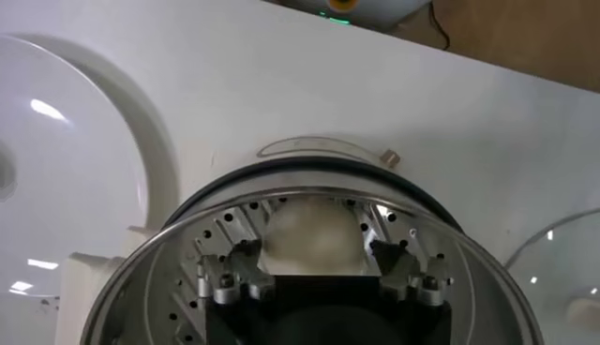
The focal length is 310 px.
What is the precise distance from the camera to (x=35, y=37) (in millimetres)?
342

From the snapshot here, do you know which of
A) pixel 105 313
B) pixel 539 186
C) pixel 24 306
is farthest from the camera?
pixel 24 306

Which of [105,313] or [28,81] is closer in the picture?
[105,313]

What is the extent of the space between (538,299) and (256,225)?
16.44 inches

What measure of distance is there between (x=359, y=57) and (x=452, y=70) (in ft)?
0.355

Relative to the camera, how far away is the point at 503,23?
1.042 metres

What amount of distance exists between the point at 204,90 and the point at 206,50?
44 mm

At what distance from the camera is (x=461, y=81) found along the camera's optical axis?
1.173ft

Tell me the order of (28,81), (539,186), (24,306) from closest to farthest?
(28,81)
(539,186)
(24,306)

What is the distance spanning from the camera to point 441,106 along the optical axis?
1.196 ft

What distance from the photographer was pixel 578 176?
383mm

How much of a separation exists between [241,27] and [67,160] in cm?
26.5

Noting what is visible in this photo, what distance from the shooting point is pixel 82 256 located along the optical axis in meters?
0.206

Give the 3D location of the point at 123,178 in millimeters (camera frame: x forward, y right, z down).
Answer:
(376, -219, 3)

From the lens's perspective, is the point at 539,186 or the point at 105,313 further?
the point at 539,186

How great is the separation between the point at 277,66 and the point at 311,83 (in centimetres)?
4.4

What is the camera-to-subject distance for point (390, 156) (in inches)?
13.64

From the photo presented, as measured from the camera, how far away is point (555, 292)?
1.380 feet

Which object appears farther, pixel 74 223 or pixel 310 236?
pixel 74 223

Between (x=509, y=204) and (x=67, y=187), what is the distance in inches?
21.93

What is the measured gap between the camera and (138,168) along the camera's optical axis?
1.190 ft

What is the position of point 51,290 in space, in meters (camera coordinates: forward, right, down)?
(0.418, -0.343, 0.155)

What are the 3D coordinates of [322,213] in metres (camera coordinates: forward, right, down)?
(0.236, 0.014, 0.028)
